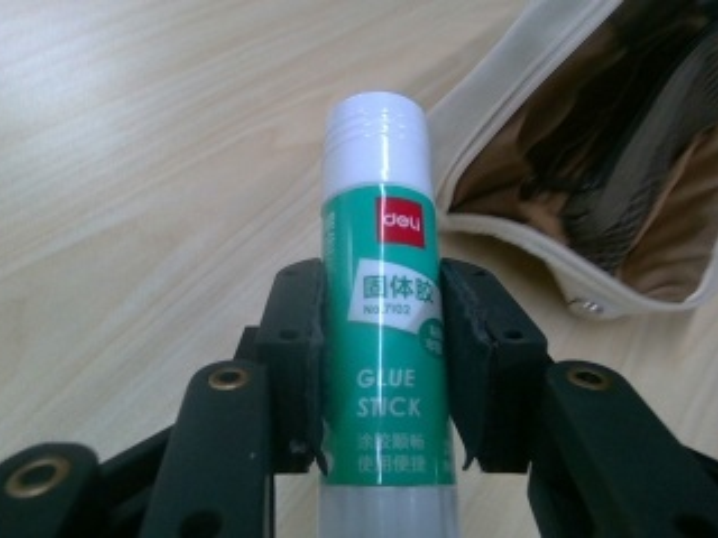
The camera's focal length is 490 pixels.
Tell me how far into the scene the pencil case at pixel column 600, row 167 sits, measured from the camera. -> 0.173 m.
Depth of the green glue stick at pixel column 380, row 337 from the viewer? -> 0.090 m.
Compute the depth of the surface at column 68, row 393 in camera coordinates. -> 0.144 m.
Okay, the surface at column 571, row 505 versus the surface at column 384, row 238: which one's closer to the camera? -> The surface at column 571, row 505.
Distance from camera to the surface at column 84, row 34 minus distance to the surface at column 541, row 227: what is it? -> 0.077 m.
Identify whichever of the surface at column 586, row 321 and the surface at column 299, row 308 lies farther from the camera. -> The surface at column 586, row 321.
